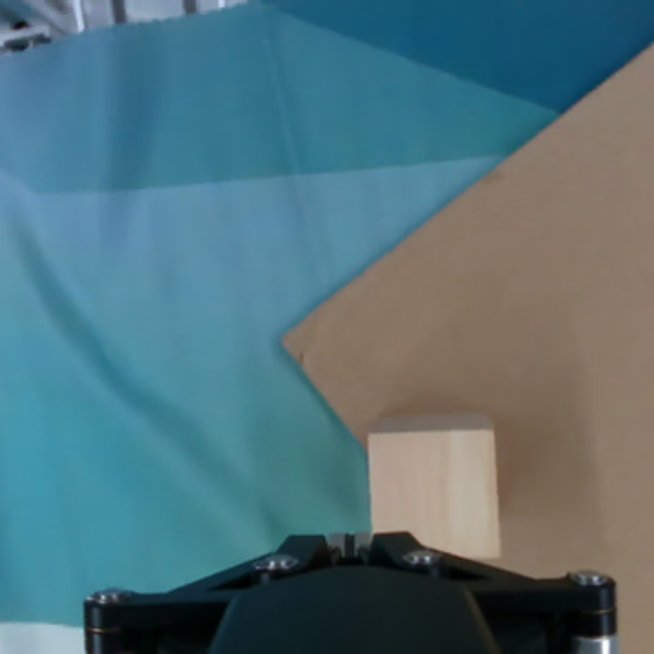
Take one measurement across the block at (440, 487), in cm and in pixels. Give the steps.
Actual size ≈ 5.8 cm
Endpoints: (371, 491), (497, 485)
Size in the image = √((497 − 371)² + (491 − 485)²) = 126 px
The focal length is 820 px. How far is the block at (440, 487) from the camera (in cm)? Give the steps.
Distance from the camera = focal length × actual size ÷ size in the image = 820 × 5.8 ÷ 126 = 37.7 cm
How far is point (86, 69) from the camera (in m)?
0.449
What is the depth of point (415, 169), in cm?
43.9
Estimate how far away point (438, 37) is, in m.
0.436
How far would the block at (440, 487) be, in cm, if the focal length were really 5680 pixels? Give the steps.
Distance from the camera = focal length × actual size ÷ size in the image = 5680 × 5.8 ÷ 126 = 261.5 cm
